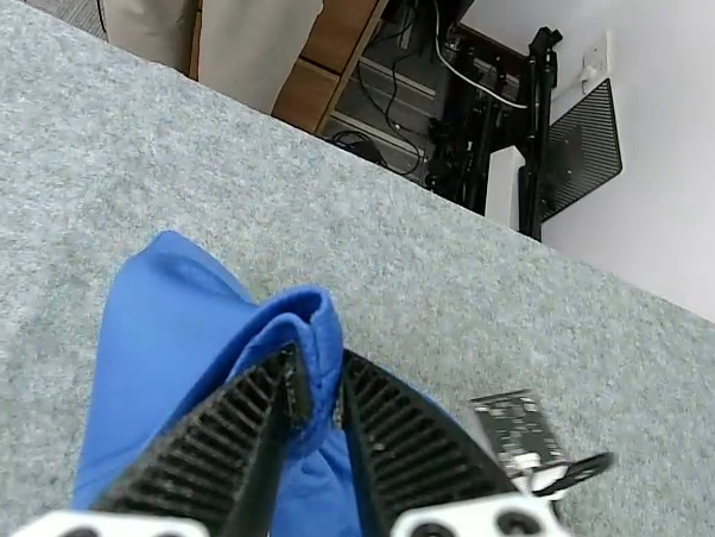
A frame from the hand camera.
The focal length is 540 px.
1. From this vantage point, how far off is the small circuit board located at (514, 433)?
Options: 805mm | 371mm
371mm
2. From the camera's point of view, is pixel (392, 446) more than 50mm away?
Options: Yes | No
Yes
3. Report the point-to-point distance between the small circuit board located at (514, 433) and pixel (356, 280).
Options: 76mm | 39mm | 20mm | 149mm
149mm
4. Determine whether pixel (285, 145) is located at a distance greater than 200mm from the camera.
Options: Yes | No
Yes
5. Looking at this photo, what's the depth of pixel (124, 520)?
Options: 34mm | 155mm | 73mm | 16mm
73mm
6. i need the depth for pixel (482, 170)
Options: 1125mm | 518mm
1125mm
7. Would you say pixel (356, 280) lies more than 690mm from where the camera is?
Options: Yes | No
No
